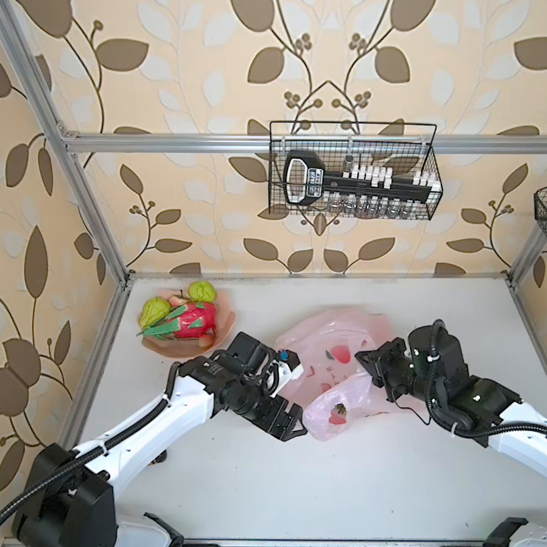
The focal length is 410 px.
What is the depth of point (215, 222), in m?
1.117
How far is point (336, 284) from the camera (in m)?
1.232
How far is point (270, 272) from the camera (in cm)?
125.7
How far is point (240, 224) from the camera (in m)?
1.122
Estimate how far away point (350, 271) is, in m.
1.260
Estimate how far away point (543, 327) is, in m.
1.162
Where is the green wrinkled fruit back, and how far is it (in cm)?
(202, 291), 106.8 cm
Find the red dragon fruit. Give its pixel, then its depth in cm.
(194, 319), 101.3 cm
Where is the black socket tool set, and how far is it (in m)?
(399, 193), 0.860 m
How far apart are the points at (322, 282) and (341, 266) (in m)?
0.076
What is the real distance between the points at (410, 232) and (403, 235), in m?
0.021
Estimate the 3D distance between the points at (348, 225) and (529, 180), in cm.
45.5
